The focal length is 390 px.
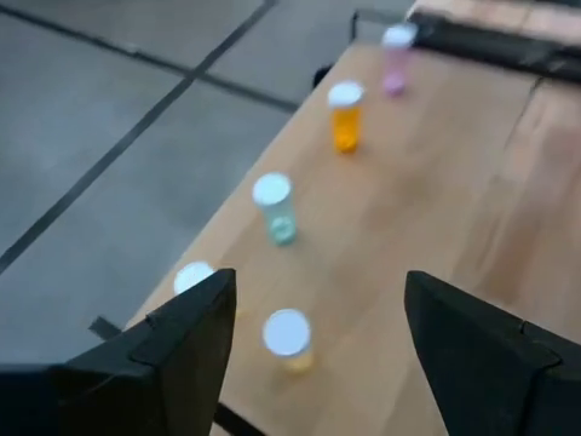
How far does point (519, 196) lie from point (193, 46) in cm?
212.6

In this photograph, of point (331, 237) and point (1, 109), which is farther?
point (1, 109)

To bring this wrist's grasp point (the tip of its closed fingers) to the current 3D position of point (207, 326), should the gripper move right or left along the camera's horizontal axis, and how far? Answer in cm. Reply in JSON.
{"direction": "left", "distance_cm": 2.7}

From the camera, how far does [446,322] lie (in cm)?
8.4

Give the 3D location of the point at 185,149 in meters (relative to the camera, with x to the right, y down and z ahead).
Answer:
(-0.474, -0.309, 1.778)

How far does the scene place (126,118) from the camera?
194.5cm

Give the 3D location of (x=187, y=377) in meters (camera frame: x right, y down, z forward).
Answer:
(-0.018, 0.027, 0.067)

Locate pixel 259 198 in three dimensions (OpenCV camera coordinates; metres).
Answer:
(-0.021, -0.014, 0.274)

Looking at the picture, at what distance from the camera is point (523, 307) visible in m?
0.409

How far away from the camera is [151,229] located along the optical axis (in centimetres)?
157.1

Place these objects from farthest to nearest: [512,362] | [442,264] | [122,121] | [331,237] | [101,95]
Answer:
[101,95] → [122,121] → [331,237] → [442,264] → [512,362]

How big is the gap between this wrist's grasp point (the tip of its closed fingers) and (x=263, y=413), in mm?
181

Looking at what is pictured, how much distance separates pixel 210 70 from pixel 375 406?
2.087 meters

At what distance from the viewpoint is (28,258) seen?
5.160 ft

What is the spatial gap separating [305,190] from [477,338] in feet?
0.909

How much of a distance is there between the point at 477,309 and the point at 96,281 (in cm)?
160.9

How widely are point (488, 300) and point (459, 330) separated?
1.277 feet

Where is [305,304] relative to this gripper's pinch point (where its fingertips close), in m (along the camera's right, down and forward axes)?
(0.000, 0.044, 0.179)

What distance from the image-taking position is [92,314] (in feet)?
4.614

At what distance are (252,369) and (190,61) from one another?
215.9cm

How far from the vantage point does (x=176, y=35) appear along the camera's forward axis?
2.282 meters

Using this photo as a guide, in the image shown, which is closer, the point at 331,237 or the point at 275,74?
the point at 331,237

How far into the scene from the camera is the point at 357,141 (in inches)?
14.31

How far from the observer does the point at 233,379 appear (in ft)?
0.875

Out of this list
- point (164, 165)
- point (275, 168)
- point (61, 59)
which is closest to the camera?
point (275, 168)

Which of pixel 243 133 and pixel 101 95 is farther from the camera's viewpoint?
pixel 101 95

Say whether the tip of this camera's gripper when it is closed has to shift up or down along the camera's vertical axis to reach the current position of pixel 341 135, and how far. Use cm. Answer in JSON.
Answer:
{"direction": "up", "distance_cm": 9.4}
